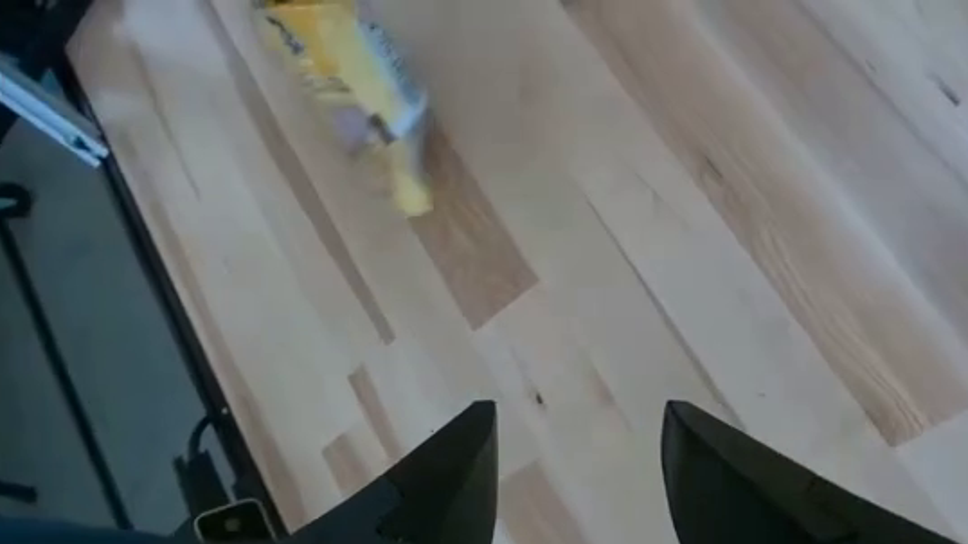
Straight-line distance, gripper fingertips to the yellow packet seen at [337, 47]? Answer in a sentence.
The separation between the fingertips and the yellow packet seen at [337, 47] measures 217 mm.
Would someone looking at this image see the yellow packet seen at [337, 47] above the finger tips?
Yes.
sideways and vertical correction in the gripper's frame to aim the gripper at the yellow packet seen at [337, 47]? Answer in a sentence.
The sideways and vertical offset from the gripper's axis to the yellow packet seen at [337, 47] is 92 mm left and 81 mm up.
